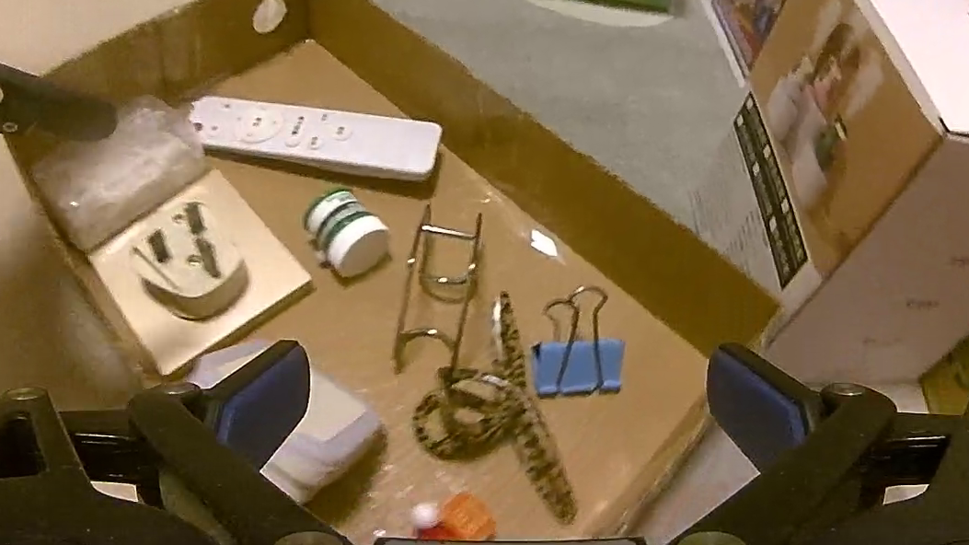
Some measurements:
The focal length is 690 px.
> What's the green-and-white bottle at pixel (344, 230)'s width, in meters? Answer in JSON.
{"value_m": 0.04}
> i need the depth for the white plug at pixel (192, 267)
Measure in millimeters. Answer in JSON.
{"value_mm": 281}
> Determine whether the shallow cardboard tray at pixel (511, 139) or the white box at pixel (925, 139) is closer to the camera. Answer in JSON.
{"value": "white box"}
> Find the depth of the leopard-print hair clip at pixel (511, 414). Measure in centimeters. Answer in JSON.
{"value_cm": 29}
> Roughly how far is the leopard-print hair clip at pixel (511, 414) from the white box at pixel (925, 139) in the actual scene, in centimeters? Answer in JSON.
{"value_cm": 20}
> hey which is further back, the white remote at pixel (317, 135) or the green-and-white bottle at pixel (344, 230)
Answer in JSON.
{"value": "white remote"}
